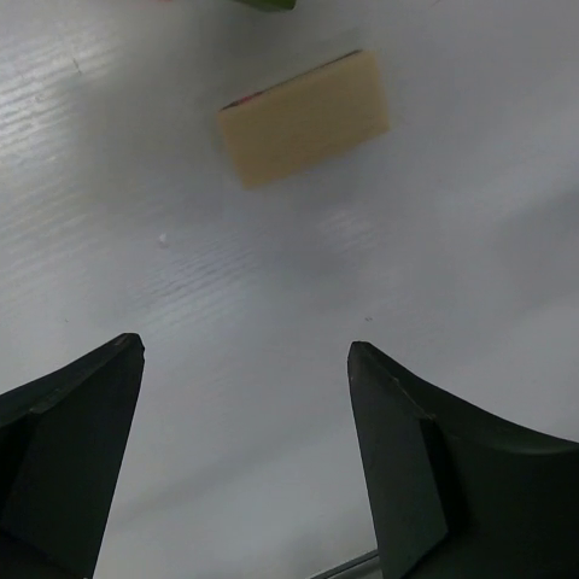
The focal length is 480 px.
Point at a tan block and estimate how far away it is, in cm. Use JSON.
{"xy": [304, 117], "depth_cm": 17.3}
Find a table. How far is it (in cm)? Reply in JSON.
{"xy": [479, 241], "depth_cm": 23.3}
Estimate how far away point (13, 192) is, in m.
0.177
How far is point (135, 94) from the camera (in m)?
0.171
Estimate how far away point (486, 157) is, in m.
0.212
